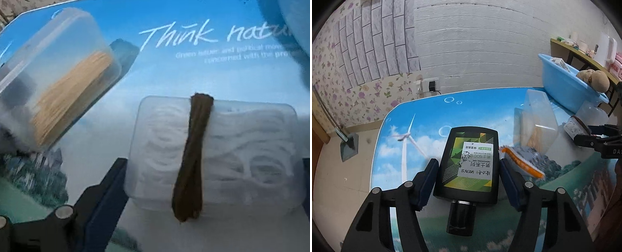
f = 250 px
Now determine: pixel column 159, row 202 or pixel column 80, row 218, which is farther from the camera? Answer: pixel column 159, row 202
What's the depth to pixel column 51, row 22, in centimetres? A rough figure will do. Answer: 15
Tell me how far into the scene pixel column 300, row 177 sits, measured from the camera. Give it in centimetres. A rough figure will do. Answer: 9
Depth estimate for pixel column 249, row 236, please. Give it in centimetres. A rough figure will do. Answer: 11
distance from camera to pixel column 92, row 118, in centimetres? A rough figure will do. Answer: 18
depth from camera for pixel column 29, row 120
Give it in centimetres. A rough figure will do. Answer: 16
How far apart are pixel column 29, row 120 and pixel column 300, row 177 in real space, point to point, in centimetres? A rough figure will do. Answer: 16
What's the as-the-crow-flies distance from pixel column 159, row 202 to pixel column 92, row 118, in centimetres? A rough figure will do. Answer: 10
